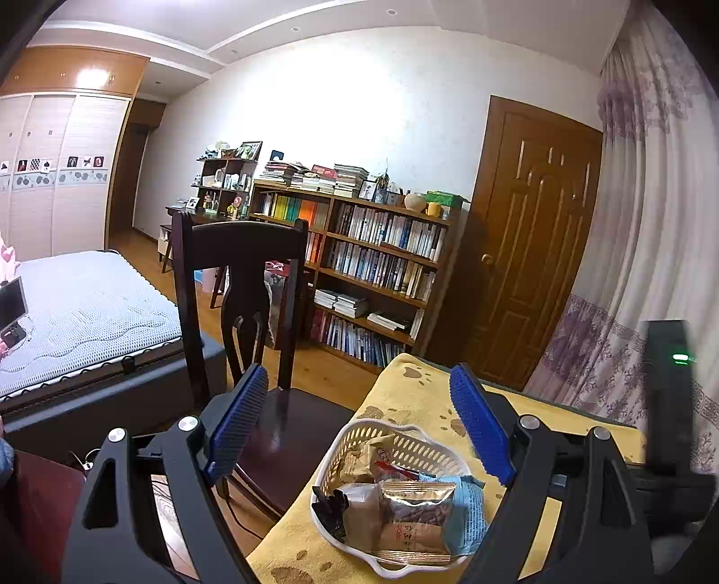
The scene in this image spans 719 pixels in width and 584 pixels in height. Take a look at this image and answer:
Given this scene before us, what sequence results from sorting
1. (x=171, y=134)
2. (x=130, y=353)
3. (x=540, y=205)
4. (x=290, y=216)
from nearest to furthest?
(x=130, y=353) < (x=540, y=205) < (x=290, y=216) < (x=171, y=134)

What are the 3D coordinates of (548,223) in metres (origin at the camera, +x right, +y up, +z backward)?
(1.226, 0.458, -1.425)

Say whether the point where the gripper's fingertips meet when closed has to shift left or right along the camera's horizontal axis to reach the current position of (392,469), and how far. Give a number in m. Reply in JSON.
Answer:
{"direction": "right", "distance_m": 0.037}

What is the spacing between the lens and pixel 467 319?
176.9 centimetres

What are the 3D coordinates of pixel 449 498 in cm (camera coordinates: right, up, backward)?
(7.6, -16.8, -17.3)

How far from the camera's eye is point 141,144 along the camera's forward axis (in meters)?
3.444

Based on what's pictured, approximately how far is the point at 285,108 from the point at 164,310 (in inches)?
83.86

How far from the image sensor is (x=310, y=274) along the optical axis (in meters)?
1.989

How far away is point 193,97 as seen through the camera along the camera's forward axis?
286.5 cm

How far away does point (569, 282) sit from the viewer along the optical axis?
1.413m

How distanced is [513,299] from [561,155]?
1.056m

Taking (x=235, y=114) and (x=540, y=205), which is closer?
(x=540, y=205)

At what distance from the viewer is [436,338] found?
1889mm

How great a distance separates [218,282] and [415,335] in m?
1.693

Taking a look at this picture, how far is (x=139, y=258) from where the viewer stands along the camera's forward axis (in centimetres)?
273.1

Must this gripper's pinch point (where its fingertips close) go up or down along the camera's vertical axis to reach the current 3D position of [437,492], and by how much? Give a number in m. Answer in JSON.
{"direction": "down", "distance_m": 0.131}

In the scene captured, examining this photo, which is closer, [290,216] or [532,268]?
[532,268]

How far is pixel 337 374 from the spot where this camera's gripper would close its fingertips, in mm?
1729

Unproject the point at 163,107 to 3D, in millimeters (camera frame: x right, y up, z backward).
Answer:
(-3617, 3493, -3299)

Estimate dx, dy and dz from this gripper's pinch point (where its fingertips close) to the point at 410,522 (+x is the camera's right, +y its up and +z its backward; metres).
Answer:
(0.043, -0.150, -0.033)

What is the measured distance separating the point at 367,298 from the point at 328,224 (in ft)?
1.934

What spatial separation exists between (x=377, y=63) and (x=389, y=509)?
2611 millimetres

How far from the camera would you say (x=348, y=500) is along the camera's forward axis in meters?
0.176

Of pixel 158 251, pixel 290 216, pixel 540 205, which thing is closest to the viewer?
pixel 540 205

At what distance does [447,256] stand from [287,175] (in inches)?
51.48

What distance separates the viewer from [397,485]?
20.1 centimetres

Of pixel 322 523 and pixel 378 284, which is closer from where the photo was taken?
pixel 322 523
